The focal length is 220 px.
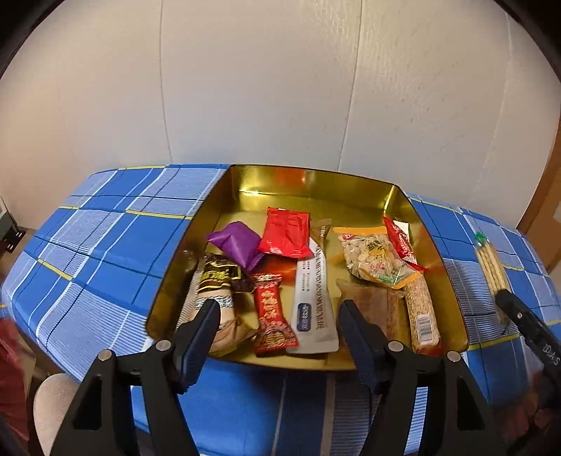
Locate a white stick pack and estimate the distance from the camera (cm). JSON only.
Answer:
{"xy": [312, 302], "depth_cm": 20.2}

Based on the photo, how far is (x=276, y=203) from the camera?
33.2 centimetres

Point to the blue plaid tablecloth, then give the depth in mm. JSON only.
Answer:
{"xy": [97, 253], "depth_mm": 238}

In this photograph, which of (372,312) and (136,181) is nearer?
(372,312)

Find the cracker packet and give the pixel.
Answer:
[491,267]

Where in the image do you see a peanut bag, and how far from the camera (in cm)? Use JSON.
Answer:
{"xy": [375, 258], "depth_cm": 21.4}

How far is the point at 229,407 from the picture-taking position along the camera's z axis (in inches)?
5.28

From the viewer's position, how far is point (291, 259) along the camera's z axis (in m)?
0.249

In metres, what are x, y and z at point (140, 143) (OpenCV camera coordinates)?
(-0.346, -0.254, 0.416)

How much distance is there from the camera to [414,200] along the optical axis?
0.381 metres

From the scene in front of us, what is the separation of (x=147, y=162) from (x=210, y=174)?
0.225 m

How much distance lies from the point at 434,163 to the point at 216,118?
49.7 cm

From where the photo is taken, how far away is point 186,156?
447mm

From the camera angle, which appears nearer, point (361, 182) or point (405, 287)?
point (405, 287)

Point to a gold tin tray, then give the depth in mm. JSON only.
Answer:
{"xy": [196, 242], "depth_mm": 228}

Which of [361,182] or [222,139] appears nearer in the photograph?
[361,182]

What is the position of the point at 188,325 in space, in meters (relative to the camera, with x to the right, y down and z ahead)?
(-0.040, 0.036, 0.085)

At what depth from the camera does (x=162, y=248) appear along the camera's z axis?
254 millimetres

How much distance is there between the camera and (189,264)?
213 millimetres

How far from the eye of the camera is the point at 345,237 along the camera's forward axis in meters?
0.238

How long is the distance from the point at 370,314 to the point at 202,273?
0.578ft

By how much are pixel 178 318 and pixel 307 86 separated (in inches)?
16.55
